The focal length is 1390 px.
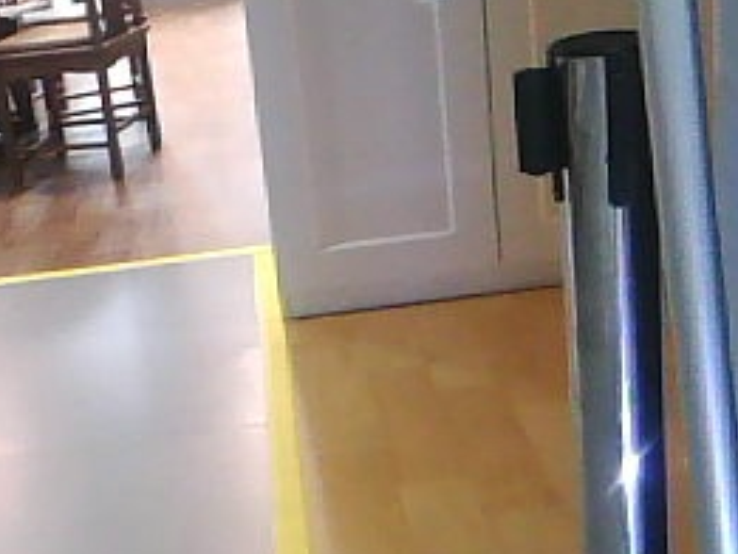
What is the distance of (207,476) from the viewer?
2.285 m

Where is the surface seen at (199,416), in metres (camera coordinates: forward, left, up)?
(2.561, 0.313, -0.261)

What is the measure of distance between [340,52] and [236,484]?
3.458 feet

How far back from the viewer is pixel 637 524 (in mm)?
1000

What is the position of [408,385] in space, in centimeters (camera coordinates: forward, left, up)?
(248.9, -6.9, -19.4)

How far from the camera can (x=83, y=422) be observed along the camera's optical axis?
257.3cm

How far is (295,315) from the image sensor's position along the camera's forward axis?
2.968m

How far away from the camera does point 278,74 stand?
115.18 inches

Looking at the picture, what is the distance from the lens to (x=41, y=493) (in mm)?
2243

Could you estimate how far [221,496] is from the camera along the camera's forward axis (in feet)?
7.202

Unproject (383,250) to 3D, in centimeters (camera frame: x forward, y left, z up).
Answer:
(300.8, -2.8, 5.6)

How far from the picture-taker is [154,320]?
3.106 meters

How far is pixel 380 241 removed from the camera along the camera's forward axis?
9.864 feet
